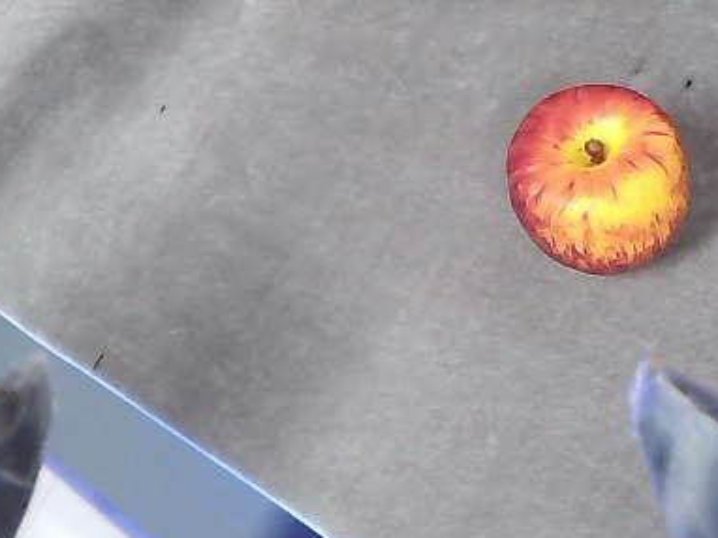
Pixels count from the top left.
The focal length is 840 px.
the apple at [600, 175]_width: 7 centimeters
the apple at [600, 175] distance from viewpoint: 32 centimeters
